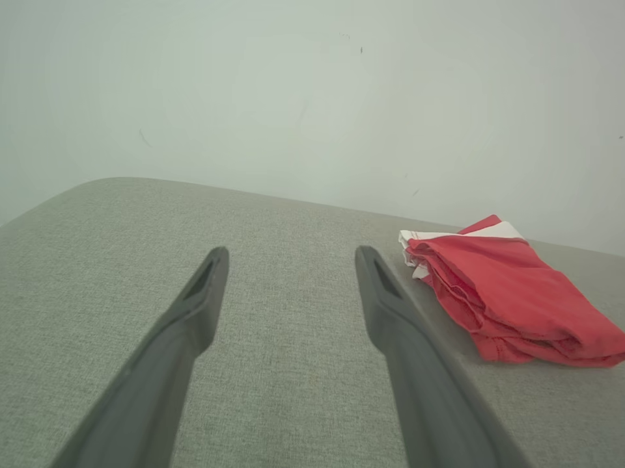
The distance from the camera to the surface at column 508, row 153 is 26.7 inches.
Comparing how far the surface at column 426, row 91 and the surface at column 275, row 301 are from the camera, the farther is the surface at column 426, row 91.
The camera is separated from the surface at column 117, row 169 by 25.8 inches.
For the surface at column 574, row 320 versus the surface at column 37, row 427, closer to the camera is the surface at column 37, row 427.
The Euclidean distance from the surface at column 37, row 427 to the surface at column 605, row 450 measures 15.0 inches.
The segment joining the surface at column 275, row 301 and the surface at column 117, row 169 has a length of 22.8 inches.
